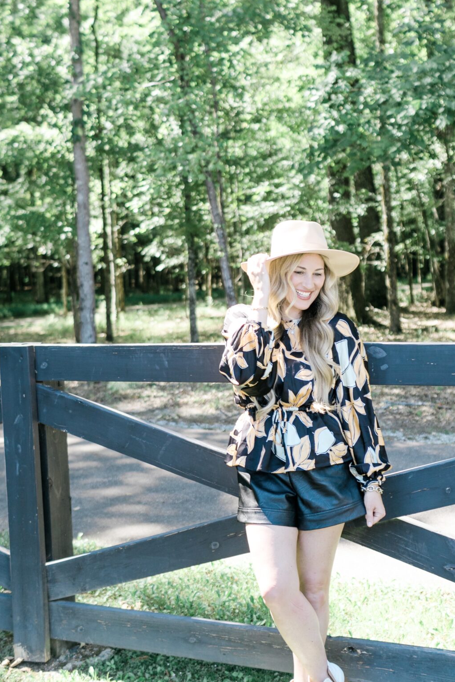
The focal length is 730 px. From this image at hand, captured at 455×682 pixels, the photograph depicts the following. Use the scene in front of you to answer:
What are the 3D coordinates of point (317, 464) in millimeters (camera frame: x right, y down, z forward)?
(325, 444, 2617)

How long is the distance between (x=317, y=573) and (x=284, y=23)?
9962 millimetres

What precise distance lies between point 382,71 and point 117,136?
4.98 metres

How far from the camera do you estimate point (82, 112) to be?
38.0 ft

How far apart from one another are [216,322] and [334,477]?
21.0 metres

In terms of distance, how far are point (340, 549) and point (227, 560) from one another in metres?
0.76

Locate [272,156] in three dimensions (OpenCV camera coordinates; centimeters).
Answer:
(91, -374, 1460)

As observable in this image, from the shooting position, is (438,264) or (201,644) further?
(438,264)

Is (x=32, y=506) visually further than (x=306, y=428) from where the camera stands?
Yes

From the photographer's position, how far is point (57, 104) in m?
12.9

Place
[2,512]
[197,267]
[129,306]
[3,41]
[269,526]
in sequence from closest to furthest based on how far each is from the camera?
[269,526] → [2,512] → [3,41] → [197,267] → [129,306]

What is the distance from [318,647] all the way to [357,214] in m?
12.4

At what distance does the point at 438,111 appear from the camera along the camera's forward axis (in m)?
9.34

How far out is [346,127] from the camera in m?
9.97

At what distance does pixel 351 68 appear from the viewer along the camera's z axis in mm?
10210

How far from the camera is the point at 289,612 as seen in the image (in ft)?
8.74

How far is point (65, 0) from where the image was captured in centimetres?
1651

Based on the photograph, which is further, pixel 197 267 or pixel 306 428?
pixel 197 267

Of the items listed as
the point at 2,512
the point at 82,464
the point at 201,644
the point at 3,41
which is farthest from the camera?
the point at 3,41

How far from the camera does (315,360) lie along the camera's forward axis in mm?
2662

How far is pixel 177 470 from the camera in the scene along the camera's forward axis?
3210 mm

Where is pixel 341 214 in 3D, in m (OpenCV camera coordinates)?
(2.30, -2.55, 14.53)

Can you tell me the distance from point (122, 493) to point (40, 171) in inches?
392
